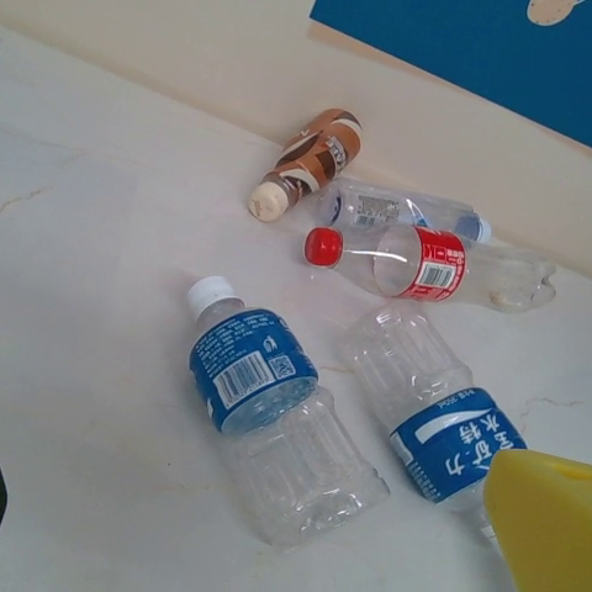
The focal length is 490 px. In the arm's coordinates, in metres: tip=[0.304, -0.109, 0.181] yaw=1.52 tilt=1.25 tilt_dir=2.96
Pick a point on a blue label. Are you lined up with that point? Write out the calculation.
Blue label: at (447, 444)
Where the gripper would land if lowered straight down: below the picture
Gap right in the picture: about 0.168 m
Gap up in the picture: about 0.090 m
Picture right, in the arm's axes = (cos(yaw), sin(yaw)) = (cos(1.52), sin(1.52)) = (0.051, 0.999)
Picture up, in the arm's axes = (-sin(yaw), cos(yaw)) = (-0.999, 0.051)
Move = gap right * picture right + gap up * picture up = 0.168 * (0.051, 0.999) + 0.090 * (-0.999, 0.051) = (-0.081, 0.172) m
Goal = tip + move = (0.304, -0.109) + (-0.081, 0.172) = (0.223, 0.063) m
Distance to move = sqrt((-0.081)^2 + 0.172^2) = 0.190 m
Lined up (within 0.02 m)? 0.190 >= 0.02, so no
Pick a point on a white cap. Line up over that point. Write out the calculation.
White cap: at (268, 202)
Where the gripper would land if lowered straight down: below the picture
Gap right in the picture: about 0.078 m
Gap up in the picture: about 0.308 m
Picture right, in the arm's axes = (cos(yaw), sin(yaw)) = (cos(1.52), sin(1.52)) = (0.051, 0.999)
Picture up, in the arm's axes = (-sin(yaw), cos(yaw)) = (-0.999, 0.051)
Move = gap right * picture right + gap up * picture up = 0.078 * (0.051, 0.999) + 0.308 * (-0.999, 0.051) = (-0.304, 0.094) m
Goal = tip + move = (0.304, -0.109) + (-0.304, 0.094) = (0.000, -0.015) m
Distance to move = sqrt((-0.304)^2 + 0.094^2) = 0.318 m
Lined up before the move (within 0.02 m)? 0.318 >= 0.02, so no
